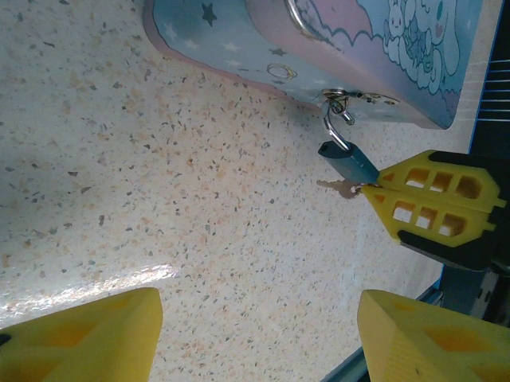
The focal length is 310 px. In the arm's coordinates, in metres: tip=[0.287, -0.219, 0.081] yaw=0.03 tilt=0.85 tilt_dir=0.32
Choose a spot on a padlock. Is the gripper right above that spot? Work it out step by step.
Padlock: at (343, 154)
Where the gripper would land: (145, 239)
Error right in the image ~ 0.082 m
Error up in the image ~ 0.035 m
Image right, in the arm's axes = (cos(yaw), sin(yaw)) = (cos(0.03), sin(0.03)) = (1.000, 0.030)
Image up, in the arm's axes = (-sin(yaw), cos(yaw)) = (-0.030, 1.000)
Move = error right * image right + error up * image up = 0.082 * (1.000, 0.030) + 0.035 * (-0.030, 1.000) = (0.081, 0.037) m
New position = tip + move = (0.287, -0.219) + (0.081, 0.037) = (0.368, -0.182) m
Distance to move = sqrt(0.081**2 + 0.037**2) = 0.089 m
Lined up (within 0.02 m)? 0.089 >= 0.02, so no
